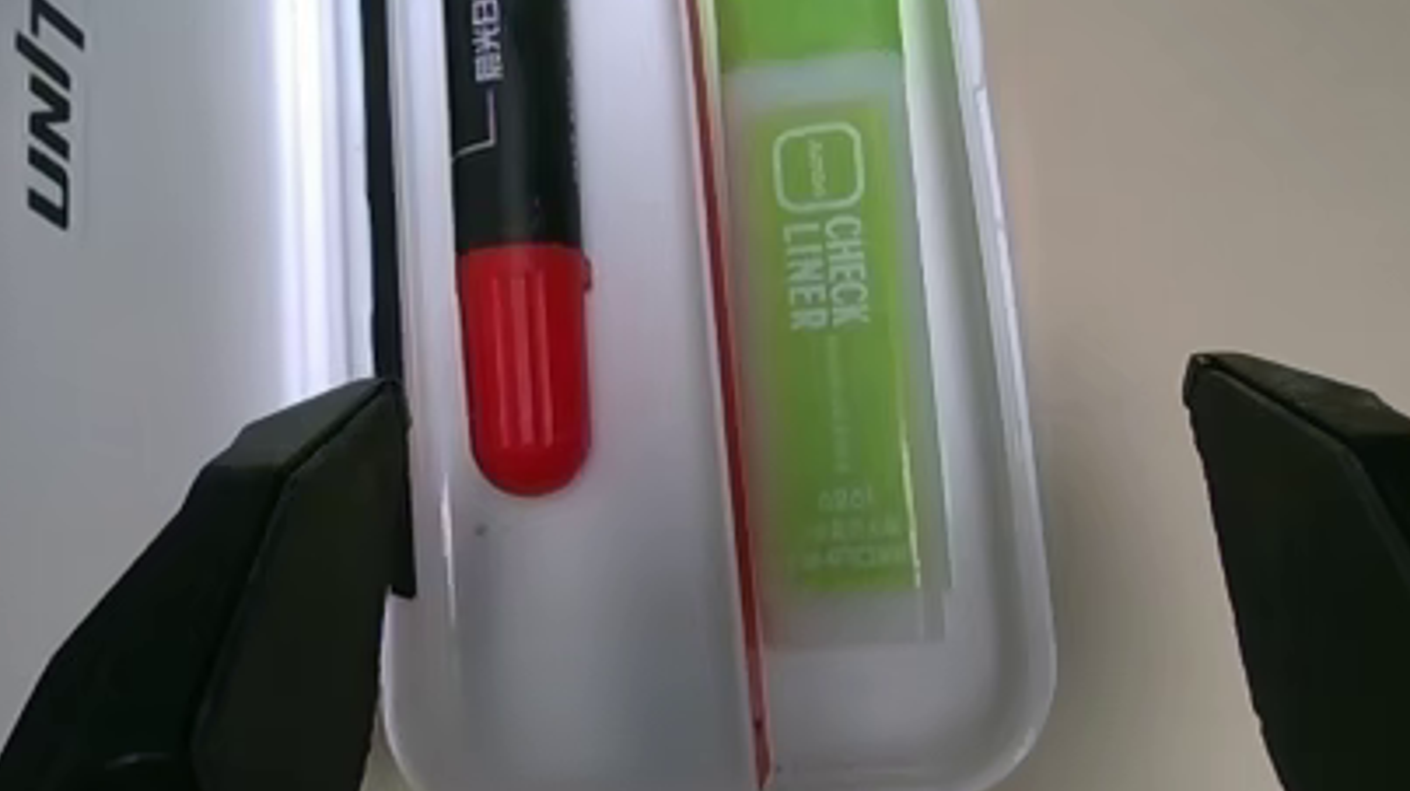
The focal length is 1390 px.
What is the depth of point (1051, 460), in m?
0.180
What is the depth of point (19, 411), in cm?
13.8
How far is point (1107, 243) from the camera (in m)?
0.184
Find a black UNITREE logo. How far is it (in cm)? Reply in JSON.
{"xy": [50, 43], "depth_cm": 14.9}
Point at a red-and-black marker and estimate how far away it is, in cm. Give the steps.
Location: (526, 274)
Edge pixels: (450, 76), (569, 69)
Size in the image = sqrt((569 - 450)**2 + (76 - 69)**2) = 119 px
Physical size ~ 1.6 cm
Distance from the camera = focal length * physical size / size in the image = 1390 * 1.6 / 119 = 18.7 cm
